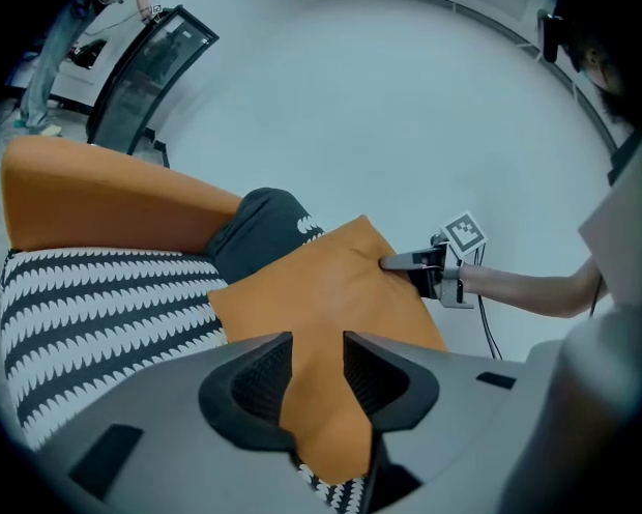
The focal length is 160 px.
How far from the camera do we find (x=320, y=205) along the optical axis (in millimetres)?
486

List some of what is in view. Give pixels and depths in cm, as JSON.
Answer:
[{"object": "pillow", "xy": [319, 290], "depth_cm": 27.0}]

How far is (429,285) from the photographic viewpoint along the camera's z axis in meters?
0.272

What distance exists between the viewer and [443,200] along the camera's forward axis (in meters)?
0.379

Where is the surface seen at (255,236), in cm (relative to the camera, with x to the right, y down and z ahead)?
(-18.5, -5.7, 41.8)

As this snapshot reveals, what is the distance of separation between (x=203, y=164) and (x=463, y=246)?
115.6cm

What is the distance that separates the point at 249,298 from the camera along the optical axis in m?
0.273

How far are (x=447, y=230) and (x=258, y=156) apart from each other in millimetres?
698

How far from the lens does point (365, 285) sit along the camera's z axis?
0.900 feet

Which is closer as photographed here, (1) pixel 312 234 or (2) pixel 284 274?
(2) pixel 284 274

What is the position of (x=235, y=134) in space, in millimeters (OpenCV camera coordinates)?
(-433, -624, 609)

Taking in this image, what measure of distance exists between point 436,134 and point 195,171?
47.21 inches

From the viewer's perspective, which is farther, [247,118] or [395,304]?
[247,118]

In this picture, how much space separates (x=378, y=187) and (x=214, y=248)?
1.741 feet

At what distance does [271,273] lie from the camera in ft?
0.956

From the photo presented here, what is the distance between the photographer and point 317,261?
0.291m

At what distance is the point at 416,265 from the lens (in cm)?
25.7
